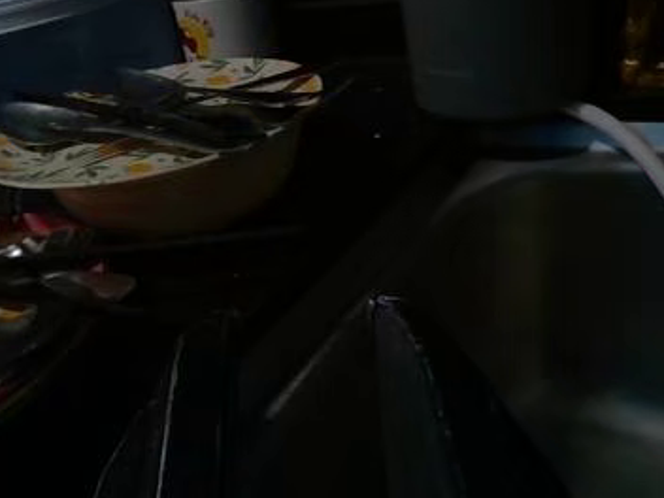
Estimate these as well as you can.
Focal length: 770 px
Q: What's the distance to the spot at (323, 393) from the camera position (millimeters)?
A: 335
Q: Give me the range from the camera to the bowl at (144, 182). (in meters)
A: 0.334
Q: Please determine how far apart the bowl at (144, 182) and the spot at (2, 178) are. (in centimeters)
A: 8.1
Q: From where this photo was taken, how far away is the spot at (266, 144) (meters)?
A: 0.348
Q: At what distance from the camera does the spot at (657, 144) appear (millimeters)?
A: 451
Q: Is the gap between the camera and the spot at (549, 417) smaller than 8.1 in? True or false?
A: False.
